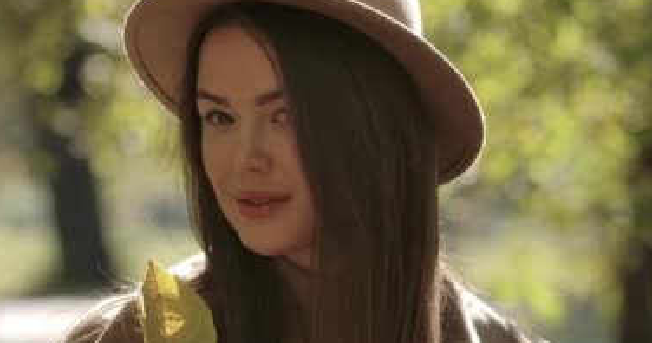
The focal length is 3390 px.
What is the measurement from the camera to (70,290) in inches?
1746

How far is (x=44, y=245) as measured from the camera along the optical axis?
65187 mm

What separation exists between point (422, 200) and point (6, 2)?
11.7m

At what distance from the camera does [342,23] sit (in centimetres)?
449

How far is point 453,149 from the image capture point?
4.76 metres

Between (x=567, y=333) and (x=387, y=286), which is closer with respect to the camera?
(x=387, y=286)

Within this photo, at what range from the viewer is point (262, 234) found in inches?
175

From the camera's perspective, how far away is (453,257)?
5.22 metres

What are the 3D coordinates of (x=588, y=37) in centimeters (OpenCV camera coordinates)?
(91, -47, 1177)

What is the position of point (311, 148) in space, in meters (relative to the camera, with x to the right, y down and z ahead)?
(-0.02, -0.03, 4.37)

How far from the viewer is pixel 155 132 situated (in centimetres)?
1357

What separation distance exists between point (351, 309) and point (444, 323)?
32 cm

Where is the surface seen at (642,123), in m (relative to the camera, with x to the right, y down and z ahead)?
(1.23, -0.19, 13.24)

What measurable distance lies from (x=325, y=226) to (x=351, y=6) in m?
0.29

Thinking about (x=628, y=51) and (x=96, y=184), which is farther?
(x=96, y=184)

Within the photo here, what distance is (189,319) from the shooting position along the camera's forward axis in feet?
13.6

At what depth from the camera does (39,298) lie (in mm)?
43683

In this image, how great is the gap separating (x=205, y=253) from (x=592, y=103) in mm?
8561

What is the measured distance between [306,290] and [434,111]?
302mm

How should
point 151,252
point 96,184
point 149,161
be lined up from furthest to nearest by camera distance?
point 151,252 > point 96,184 > point 149,161

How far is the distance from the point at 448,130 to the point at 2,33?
14285 mm

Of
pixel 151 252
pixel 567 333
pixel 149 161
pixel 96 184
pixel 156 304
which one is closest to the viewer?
pixel 156 304

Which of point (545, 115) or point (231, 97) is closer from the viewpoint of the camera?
point (231, 97)
